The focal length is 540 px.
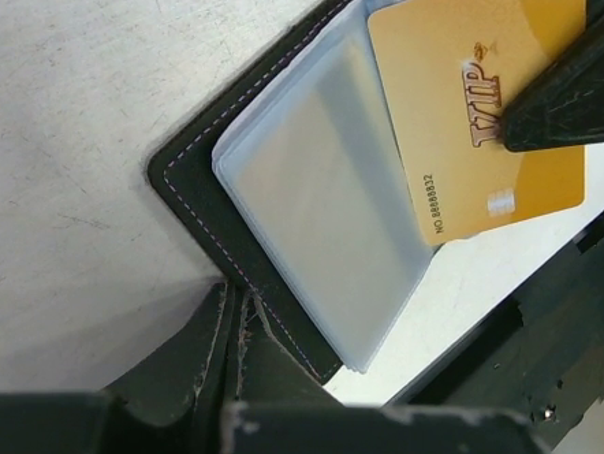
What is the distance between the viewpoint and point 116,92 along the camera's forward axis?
0.378 feet

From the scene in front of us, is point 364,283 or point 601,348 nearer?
point 364,283

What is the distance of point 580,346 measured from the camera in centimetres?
33.0

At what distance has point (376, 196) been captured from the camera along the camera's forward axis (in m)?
0.165

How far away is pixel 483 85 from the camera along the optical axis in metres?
0.158

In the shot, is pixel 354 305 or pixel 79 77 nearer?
pixel 79 77

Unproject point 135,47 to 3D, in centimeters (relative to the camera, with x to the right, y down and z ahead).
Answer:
(-3.6, -3.9, 11.5)

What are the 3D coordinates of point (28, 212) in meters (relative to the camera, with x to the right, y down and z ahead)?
(-0.059, -0.003, 0.110)

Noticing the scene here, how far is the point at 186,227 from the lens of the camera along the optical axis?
0.440 ft

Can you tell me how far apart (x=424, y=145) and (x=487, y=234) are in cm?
7.9

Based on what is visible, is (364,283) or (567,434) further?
(567,434)

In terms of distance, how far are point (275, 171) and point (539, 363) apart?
0.230 metres

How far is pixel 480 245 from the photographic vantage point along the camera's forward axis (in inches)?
9.01

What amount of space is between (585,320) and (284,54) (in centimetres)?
27.0

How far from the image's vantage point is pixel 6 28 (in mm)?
98

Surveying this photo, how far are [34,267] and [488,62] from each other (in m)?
0.130

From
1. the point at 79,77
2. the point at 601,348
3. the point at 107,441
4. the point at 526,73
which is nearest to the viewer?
the point at 107,441

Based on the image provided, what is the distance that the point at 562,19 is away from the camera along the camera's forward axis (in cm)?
14.9

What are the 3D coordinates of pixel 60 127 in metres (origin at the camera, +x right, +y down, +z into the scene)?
(-0.051, -0.021, 0.109)

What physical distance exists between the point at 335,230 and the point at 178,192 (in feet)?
0.163

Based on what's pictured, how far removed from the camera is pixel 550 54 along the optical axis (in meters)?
0.155

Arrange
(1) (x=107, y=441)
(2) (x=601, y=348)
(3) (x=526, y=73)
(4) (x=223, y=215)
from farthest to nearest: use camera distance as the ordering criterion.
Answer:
1. (2) (x=601, y=348)
2. (3) (x=526, y=73)
3. (4) (x=223, y=215)
4. (1) (x=107, y=441)

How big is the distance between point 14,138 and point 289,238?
7.2cm
